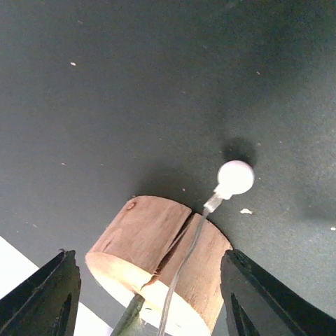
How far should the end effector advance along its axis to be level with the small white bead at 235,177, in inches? 1.7in.
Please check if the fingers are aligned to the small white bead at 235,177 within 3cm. nope
